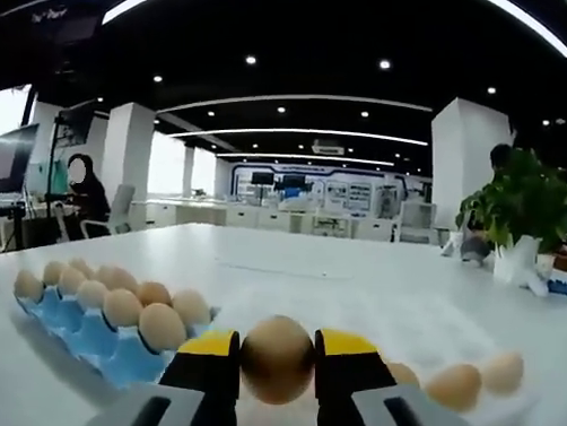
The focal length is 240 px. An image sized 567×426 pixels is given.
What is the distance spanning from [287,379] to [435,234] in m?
3.17

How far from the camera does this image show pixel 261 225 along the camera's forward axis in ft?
9.46

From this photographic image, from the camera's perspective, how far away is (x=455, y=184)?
2.75m

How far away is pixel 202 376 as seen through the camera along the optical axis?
0.199 ft

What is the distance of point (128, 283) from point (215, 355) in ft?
0.70

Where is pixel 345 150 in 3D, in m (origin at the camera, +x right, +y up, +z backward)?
(1.588, 1.604, -5.878)

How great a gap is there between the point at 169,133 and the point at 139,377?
6455 millimetres

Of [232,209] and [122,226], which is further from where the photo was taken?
[232,209]

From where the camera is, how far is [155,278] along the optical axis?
1.240 ft

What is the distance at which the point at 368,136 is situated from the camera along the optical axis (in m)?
5.06

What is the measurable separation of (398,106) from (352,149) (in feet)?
7.08

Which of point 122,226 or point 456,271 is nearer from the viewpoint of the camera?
point 456,271

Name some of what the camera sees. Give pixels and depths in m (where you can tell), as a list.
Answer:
- potted plant (521,210)
- brown egg (277,366): 0.089 m
- tray (81,337)

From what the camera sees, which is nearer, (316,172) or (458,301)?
(458,301)

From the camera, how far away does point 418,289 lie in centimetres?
41.0

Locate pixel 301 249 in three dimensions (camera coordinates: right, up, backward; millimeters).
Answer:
(57, -117, -767)

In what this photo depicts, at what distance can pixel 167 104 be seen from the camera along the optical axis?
13.888ft

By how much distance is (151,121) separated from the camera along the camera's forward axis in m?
4.30
